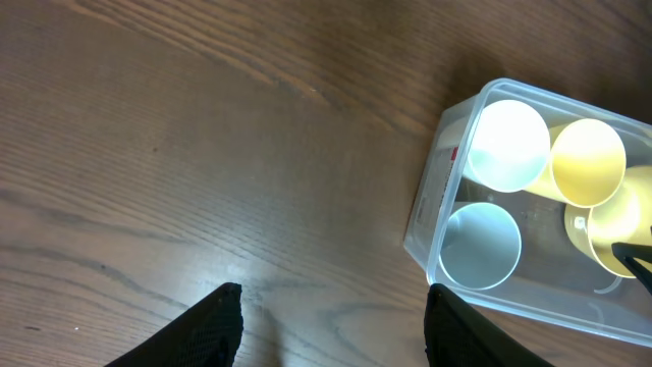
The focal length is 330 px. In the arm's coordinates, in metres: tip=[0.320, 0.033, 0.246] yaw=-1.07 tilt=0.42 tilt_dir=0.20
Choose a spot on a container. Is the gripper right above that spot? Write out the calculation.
Container: at (560, 291)
Spot straight below the gripper: (294, 202)
Error right in the picture: about 0.319 m
Error up in the picture: about -0.106 m
Picture right, in the arm's axes = (cos(yaw), sin(yaw)) = (cos(-1.07), sin(-1.07)) = (0.480, -0.877)
Picture up, in the arm's axes = (-sin(yaw), cos(yaw)) = (0.877, 0.480)
Move = error right * picture right + error up * picture up = 0.319 * (0.480, -0.877) + (-0.106) * (0.877, 0.480) = (0.060, -0.331) m
Goal = tip + move = (0.320, 0.033) + (0.060, -0.331) = (0.380, -0.298) m
Distance to move = sqrt(0.060^2 + (-0.331)^2) = 0.336 m
Lined up (within 0.02 m)? 0.336 >= 0.02, so no
